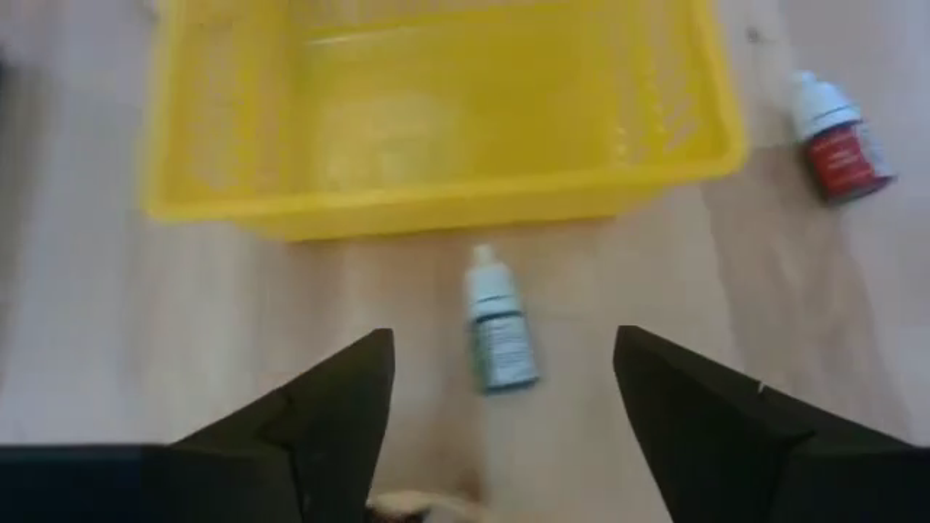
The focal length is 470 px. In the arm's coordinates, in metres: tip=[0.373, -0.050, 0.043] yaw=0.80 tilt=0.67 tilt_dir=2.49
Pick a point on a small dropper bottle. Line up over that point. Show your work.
Small dropper bottle: at (500, 323)
Where the gripper would land: (513, 368)
Gap right in the image ≈ -0.003 m
Gap up in the image ≈ 0.015 m
Image right, in the arm's axes = (cos(yaw), sin(yaw)) = (cos(0.80), sin(0.80)) = (0.697, 0.717)
Image up, in the arm's axes = (-sin(yaw), cos(yaw)) = (-0.717, 0.697)
Move = gap right × image right + gap up × image up = -0.003 × (0.697, 0.717) + 0.015 × (-0.717, 0.697) = (-0.013, 0.008) m
New position = tip + move = (0.373, -0.050) + (-0.013, 0.008) = (0.360, -0.042) m
Length of the move = √((-0.013)² + 0.008²) = 0.015 m
Lined up to begin with (within 0.02 m)? 0.015 < 0.02, so yes
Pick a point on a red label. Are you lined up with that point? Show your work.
Red label: at (840, 143)
Where the gripper would land: (513, 368)
Gap right in the image ≈ 0.111 m
Gap up in the image ≈ 0.071 m
Image right, in the arm's axes = (cos(yaw), sin(yaw)) = (cos(0.80), sin(0.80)) = (0.697, 0.717)
Image up, in the arm's axes = (-sin(yaw), cos(yaw)) = (-0.717, 0.697)
Move = gap right × image right + gap up × image up = 0.111 × (0.697, 0.717) + 0.071 × (-0.717, 0.697) = (0.026, 0.129) m
New position = tip + move = (0.373, -0.050) + (0.026, 0.129) = (0.399, 0.079) m
Length of the move = √(0.026² + 0.129²) = 0.132 m
Lined up (within 0.02 m)? 0.132 ≥ 0.02, so no
